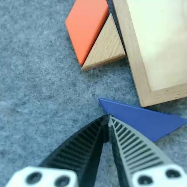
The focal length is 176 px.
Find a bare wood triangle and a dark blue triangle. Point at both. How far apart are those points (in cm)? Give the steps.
Bare wood triangle: at (106, 49), depth ~ 12.7 cm
Dark blue triangle: at (146, 119), depth ~ 12.1 cm
Gap in the image plane ~ 5.7 cm
Depth gap = 12.7 - 12.1 = 0.6 cm
Total distance = sqrt(gap in the image plane**2 + depth gap**2) = sqrt(5.7**2 + 0.6**2) = 5.7 cm
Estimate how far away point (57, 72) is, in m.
0.14
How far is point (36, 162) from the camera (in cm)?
13.1
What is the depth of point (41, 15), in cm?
14.1
